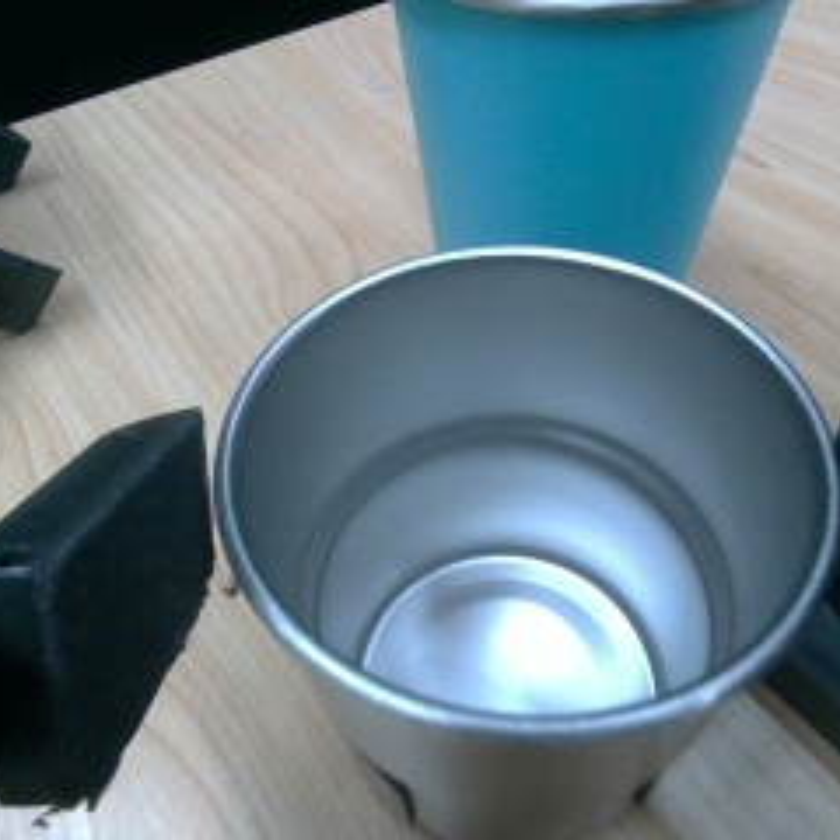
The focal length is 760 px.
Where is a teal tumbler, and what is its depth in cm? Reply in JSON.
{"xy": [589, 120], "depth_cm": 13.6}
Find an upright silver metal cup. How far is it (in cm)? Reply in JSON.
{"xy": [519, 540], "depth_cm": 15.3}
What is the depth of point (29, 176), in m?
0.31
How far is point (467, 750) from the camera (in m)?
0.07
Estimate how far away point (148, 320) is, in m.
0.24
